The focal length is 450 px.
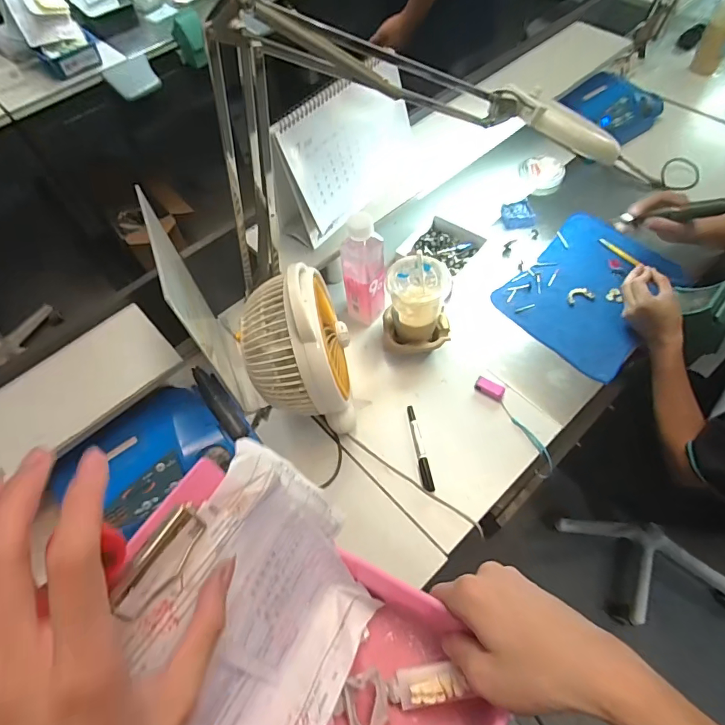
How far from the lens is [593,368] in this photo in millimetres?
757

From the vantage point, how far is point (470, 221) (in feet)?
3.19

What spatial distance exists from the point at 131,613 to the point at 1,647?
87 millimetres

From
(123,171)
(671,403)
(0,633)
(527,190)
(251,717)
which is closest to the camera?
(0,633)

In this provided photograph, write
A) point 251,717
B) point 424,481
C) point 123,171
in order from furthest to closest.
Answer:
point 123,171 > point 424,481 > point 251,717

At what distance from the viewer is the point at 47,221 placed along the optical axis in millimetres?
1715

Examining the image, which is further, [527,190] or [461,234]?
[527,190]

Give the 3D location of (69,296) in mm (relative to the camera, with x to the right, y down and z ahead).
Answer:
(-1271, -286, 1953)

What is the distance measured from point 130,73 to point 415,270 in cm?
141.9

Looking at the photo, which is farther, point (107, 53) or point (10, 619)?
point (107, 53)

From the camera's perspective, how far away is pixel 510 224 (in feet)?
3.13

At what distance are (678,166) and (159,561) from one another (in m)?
1.22

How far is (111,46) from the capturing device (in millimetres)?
1516

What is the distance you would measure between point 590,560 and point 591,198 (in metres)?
1.00

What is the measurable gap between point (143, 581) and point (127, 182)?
2.08 meters

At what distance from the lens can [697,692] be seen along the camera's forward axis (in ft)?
3.88

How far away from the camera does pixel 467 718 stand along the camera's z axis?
13.47 inches

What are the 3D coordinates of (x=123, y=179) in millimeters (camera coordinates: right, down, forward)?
(-1006, -772, 1902)

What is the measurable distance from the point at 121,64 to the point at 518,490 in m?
1.75

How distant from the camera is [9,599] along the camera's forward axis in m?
0.18

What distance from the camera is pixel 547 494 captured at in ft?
4.50

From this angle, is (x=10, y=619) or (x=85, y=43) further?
(x=85, y=43)

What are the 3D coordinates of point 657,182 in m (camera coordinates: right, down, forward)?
(0.643, -0.392, 0.981)
